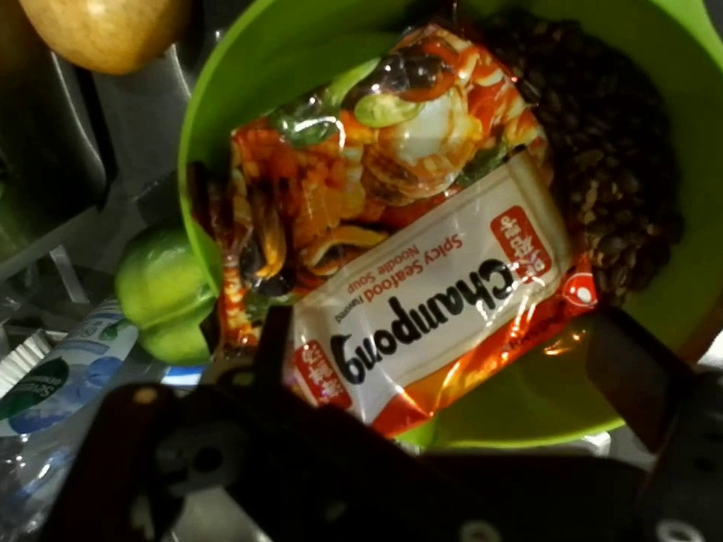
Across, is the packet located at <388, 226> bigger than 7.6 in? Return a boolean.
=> false
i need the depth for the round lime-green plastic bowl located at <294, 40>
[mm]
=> 198 mm
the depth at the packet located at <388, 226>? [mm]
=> 199 mm
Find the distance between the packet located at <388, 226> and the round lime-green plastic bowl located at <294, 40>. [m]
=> 0.075 m
